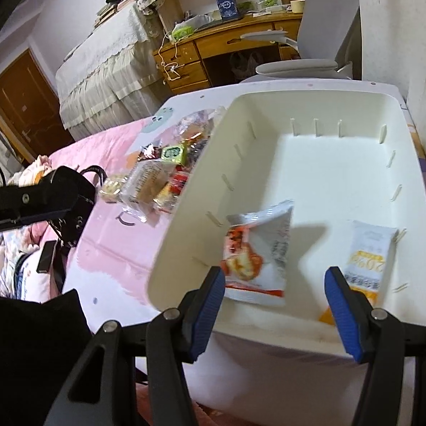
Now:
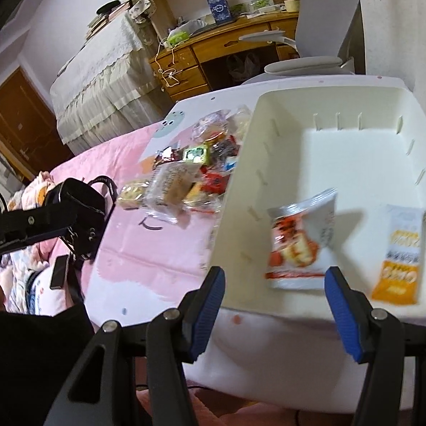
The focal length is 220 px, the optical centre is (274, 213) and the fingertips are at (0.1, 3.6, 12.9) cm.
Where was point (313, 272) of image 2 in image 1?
[256, 287]
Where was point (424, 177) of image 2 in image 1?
[401, 193]
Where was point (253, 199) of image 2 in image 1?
[215, 204]
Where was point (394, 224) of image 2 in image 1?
[357, 243]
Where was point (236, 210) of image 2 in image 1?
[192, 215]
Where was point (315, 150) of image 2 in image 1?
[288, 157]
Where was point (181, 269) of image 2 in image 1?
[146, 266]
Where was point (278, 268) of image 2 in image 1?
[226, 278]
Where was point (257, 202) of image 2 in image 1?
[219, 208]
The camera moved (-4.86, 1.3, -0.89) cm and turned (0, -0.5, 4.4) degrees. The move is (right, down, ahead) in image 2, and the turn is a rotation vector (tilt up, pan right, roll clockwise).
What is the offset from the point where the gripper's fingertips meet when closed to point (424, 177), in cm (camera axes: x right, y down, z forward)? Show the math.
Match in image 1: (401, 193)
Lens distortion: too large to triangulate
Depth ≈ 24.8 cm
Right of the camera ≈ 20.5 cm
Down from the camera ≈ -5.0 cm
Offset = (right, down, depth) - fingertips = (20.5, -5.0, 24.8) - (0.1, 3.6, 12.9) = (20.4, -8.6, 11.9) cm
Between the fingers? no
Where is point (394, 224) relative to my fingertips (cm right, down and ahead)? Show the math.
Match in image 1: (357, 243)
Lens distortion: too large to triangulate
Depth ≈ 23.9 cm
Right of the camera ≈ 14.4 cm
Down from the camera ≈ 1.3 cm
Offset = (right, down, depth) - fingertips = (14.4, 1.3, 23.9) - (0.1, 3.6, 12.9) = (14.3, -2.3, 11.0) cm
Between the fingers? no
